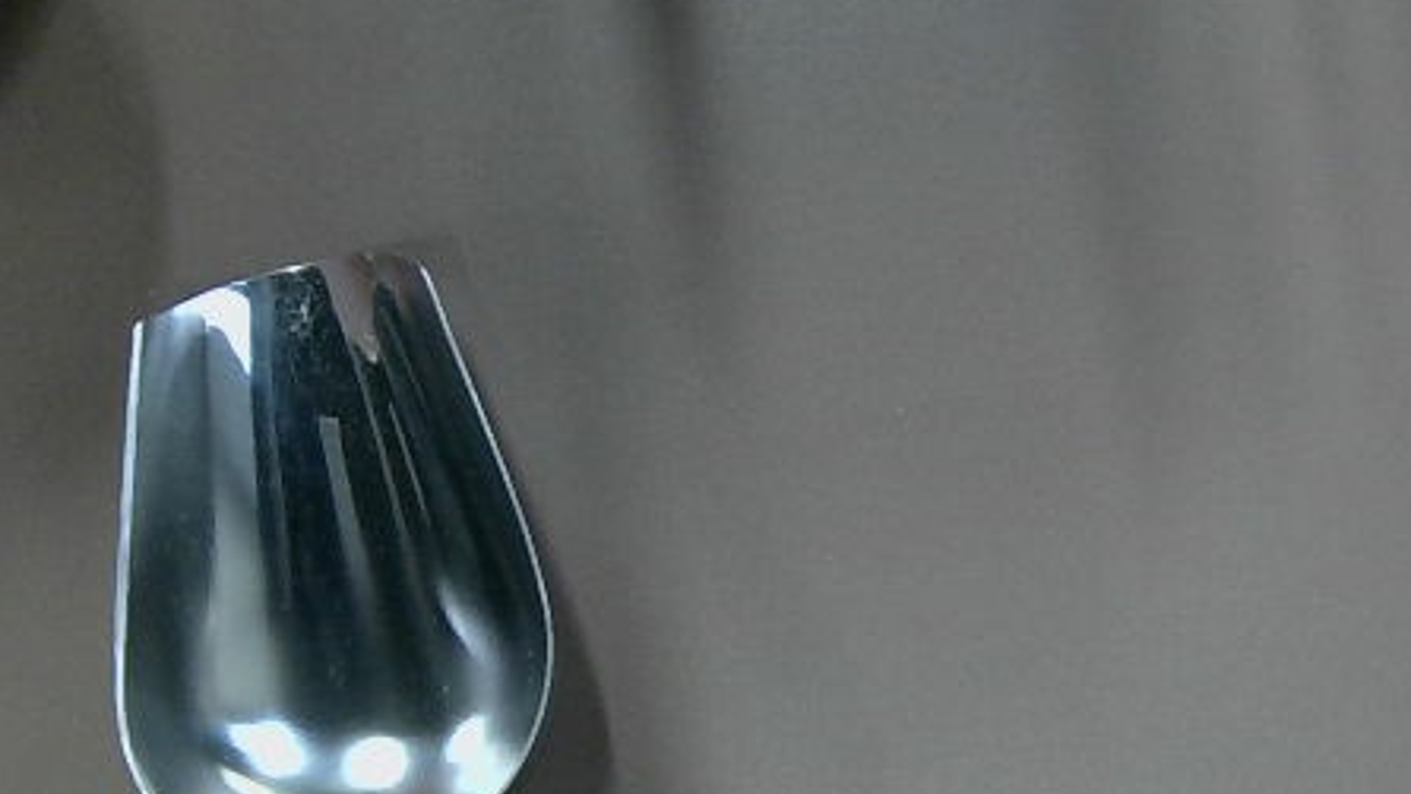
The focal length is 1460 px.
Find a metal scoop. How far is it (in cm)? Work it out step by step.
Location: (327, 608)
Opposite edges: (140, 786), (504, 786)
Size in the image = 504 - 140 = 364 px
True size ~ 7.8 cm
Depth = focal length * true size / size in the image = 1460 * 7.8 / 364 = 31.3 cm
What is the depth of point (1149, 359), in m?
0.36
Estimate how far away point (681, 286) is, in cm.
35.7
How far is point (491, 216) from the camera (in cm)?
35.6
